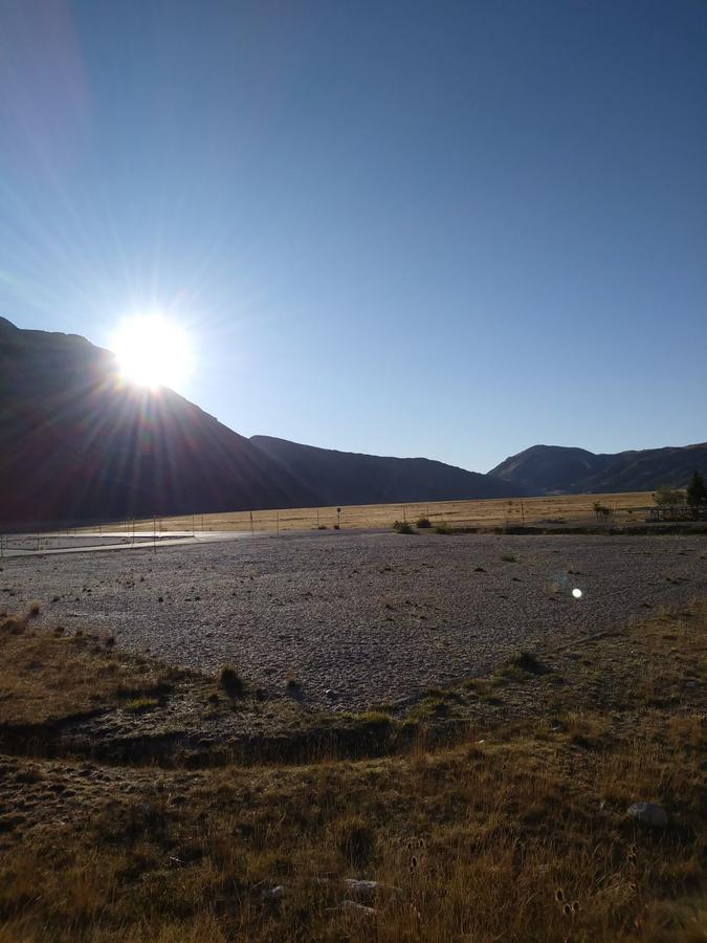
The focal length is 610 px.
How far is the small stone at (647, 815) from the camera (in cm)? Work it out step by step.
Endpoints: (627, 808), (667, 820)
Actual size ≈ 37.3 cm
Size in the image = √((667 − 627)² + (820 − 808)²) = 42 px
Distance = focal length × actual size ÷ size in the image = 610 × 37.3 ÷ 42 = 541.7 cm
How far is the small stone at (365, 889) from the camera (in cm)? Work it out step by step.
Endpoints: (345, 884), (380, 888)
Actual size ≈ 26.7 cm
Size in the image = √((380 − 345)² + (888 − 884)²) = 35 px
Distance = focal length × actual size ÷ size in the image = 610 × 26.7 ÷ 35 = 465.3 cm
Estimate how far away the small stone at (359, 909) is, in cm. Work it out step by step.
Endpoints: (342, 904), (376, 913)
Actual size ≈ 24.7 cm
Size in the image = √((376 − 342)² + (913 − 904)²) = 35 px
Distance = focal length × actual size ÷ size in the image = 610 × 24.7 ÷ 35 = 430.5 cm
